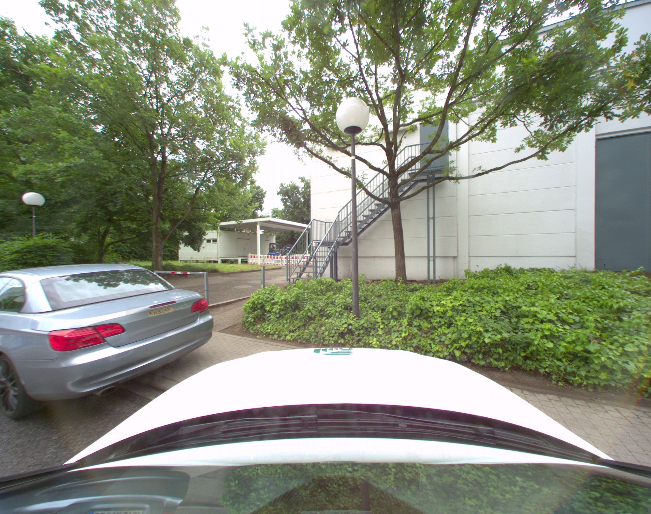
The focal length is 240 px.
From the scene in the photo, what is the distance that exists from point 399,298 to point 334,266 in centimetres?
564

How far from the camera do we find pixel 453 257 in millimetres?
9355

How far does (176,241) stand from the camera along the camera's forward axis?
14.3 meters

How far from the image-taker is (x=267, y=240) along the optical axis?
113ft

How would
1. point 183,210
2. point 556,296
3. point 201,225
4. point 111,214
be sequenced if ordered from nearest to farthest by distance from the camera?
1. point 556,296
2. point 111,214
3. point 183,210
4. point 201,225

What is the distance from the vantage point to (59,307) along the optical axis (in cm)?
256

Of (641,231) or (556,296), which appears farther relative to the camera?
(641,231)

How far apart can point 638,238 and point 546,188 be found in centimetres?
277

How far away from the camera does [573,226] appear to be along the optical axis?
7.93 meters

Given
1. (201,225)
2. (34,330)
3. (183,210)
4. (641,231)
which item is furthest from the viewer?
(201,225)

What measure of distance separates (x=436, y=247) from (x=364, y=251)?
115 inches

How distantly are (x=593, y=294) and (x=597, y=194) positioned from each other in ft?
22.4

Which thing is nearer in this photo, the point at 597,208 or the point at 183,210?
the point at 597,208

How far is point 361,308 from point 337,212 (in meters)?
7.42

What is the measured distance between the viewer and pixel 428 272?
31.9ft

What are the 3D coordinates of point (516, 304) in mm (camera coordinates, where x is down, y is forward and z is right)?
(689, 3480, 2665)

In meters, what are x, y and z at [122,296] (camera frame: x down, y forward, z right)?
(0.50, 3.01, -2.57)

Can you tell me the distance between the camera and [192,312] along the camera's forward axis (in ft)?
10.3

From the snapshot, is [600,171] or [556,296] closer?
[556,296]

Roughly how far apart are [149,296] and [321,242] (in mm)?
7634

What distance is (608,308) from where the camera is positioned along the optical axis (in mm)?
3137

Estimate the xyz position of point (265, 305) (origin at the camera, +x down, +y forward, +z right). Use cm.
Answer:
(103, 511, -136)

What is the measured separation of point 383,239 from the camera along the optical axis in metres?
10.4
